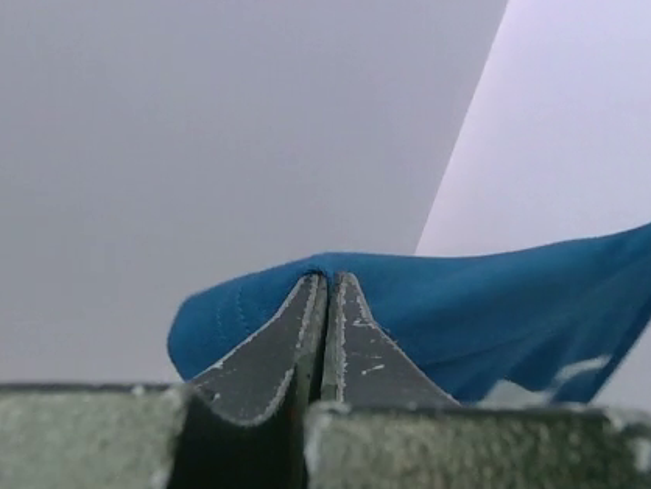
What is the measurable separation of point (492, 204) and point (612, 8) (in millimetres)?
326

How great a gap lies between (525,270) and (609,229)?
1.785 ft

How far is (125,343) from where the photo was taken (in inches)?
28.88

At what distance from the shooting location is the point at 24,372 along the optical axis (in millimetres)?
661

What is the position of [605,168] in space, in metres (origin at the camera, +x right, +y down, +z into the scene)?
(0.370, -0.100, 0.782)

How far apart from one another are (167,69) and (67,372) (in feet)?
1.20

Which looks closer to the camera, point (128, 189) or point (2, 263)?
point (2, 263)

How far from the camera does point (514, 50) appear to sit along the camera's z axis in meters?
0.84

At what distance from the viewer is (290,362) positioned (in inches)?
3.57

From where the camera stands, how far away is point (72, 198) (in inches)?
22.70

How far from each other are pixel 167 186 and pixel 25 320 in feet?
0.63

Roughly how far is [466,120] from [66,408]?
3.098ft

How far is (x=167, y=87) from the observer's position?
572mm

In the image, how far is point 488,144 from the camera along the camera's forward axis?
0.91 m

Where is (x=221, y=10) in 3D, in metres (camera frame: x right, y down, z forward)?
(-0.096, -0.219, 0.563)

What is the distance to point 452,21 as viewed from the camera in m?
0.78

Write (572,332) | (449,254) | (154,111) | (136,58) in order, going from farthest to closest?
(449,254), (154,111), (136,58), (572,332)

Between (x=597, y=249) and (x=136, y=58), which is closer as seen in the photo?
(x=597, y=249)

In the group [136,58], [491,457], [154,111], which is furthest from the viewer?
[154,111]

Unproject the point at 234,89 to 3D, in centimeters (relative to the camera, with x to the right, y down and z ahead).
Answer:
(-9.2, -15.9, 62.2)

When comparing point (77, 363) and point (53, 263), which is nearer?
point (53, 263)

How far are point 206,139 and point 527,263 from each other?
0.40 meters

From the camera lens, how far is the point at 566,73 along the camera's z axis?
2.591 ft
